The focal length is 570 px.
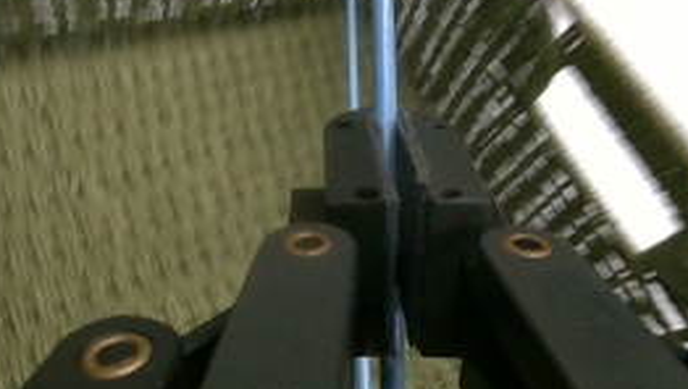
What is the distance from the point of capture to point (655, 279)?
0.22 m

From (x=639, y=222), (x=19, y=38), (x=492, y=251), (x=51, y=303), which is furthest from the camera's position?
(x=639, y=222)

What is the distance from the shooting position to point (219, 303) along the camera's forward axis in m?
0.23

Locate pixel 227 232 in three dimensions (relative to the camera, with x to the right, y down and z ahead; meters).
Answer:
(-0.051, 0.017, 0.248)

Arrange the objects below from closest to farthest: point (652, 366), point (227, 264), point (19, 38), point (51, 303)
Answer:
1. point (652, 366)
2. point (51, 303)
3. point (227, 264)
4. point (19, 38)

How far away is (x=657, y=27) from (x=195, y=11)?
0.35 metres

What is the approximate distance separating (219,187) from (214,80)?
0.203ft

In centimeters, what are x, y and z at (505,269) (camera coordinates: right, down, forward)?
(2.2, 1.0, 7.6)

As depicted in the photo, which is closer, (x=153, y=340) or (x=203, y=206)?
(x=153, y=340)

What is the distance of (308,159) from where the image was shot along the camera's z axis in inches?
11.06

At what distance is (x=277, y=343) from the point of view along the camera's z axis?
0.203 feet

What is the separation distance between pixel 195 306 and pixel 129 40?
14.1cm

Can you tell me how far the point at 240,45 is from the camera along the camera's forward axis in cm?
30.3

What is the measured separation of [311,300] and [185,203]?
0.19 meters

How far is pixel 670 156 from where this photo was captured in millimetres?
202

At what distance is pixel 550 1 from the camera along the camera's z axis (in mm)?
233

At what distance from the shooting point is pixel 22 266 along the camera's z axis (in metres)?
0.22

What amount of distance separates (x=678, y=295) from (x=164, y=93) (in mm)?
239

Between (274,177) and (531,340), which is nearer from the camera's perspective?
(531,340)

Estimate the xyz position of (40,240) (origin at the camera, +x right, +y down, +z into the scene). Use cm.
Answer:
(-11.9, 1.8, 22.4)

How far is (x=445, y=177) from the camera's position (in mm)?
93

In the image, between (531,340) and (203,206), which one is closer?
(531,340)

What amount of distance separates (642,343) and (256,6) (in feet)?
0.95
